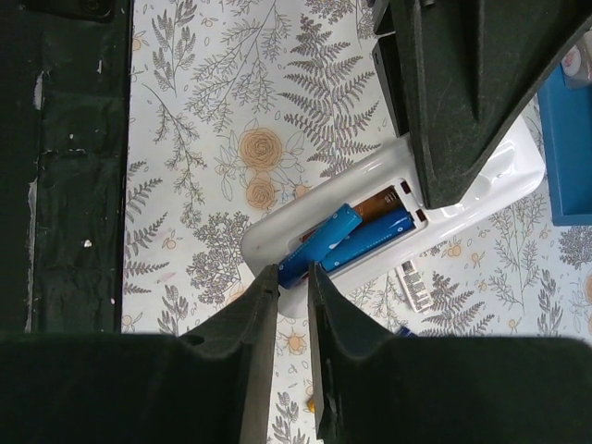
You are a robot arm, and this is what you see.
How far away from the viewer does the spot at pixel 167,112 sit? 314 millimeters.
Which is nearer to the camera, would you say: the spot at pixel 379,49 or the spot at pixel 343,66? The spot at pixel 379,49.
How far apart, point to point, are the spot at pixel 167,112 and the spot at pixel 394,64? 220 millimeters.
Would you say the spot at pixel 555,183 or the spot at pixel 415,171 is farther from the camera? The spot at pixel 555,183.
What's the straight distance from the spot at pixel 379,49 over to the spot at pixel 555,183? 351 millimeters.
